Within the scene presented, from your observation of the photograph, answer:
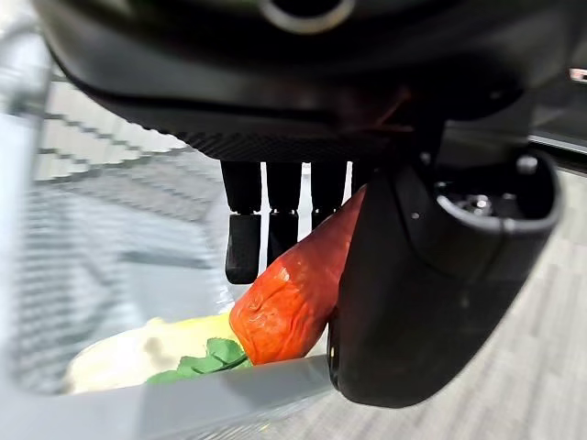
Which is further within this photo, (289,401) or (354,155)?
(289,401)

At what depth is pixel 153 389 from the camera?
0.116 meters

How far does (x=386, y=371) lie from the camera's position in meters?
0.080

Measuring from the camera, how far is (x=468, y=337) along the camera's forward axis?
6.9 centimetres

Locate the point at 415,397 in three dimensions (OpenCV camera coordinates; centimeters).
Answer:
(3.5, 5.3, 9.0)

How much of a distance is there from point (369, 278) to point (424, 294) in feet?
0.047

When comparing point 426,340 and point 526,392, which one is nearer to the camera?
point 426,340

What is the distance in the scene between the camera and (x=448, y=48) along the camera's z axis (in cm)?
4.2

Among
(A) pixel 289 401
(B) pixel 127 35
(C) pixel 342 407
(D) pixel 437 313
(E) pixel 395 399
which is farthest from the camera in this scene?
(C) pixel 342 407

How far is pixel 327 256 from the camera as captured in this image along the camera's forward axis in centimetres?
11.2

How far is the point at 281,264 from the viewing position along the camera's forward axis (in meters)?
0.120

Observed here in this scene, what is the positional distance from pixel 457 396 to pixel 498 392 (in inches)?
4.17

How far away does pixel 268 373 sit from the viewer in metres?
0.123

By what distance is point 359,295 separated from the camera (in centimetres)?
7.9

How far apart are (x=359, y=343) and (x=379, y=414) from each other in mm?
672

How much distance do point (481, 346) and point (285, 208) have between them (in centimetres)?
10.5

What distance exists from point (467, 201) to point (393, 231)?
0.015 m

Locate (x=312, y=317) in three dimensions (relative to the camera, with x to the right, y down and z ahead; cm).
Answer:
(0.2, 3.3, 10.9)

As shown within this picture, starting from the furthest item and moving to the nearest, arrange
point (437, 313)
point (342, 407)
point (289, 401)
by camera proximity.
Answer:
point (342, 407) > point (289, 401) > point (437, 313)

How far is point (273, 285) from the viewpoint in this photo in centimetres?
11.7

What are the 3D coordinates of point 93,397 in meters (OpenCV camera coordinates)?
(-0.083, 0.063, 0.108)

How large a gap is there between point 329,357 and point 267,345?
30 millimetres

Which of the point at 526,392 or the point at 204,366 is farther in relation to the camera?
the point at 526,392
